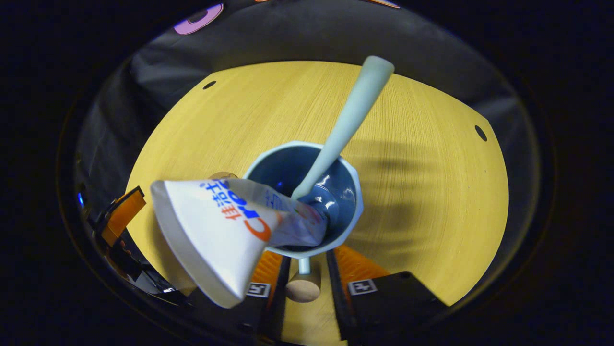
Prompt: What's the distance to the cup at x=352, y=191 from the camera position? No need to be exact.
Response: Around 10 centimetres.

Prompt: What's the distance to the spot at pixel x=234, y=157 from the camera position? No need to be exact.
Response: Around 22 centimetres.

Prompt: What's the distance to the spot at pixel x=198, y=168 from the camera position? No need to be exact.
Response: Around 22 centimetres.

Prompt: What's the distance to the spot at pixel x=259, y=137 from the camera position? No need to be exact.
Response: Around 23 centimetres.

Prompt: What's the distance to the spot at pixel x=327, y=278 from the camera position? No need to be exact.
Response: Around 14 centimetres.

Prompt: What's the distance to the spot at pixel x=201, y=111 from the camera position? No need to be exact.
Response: Around 28 centimetres.

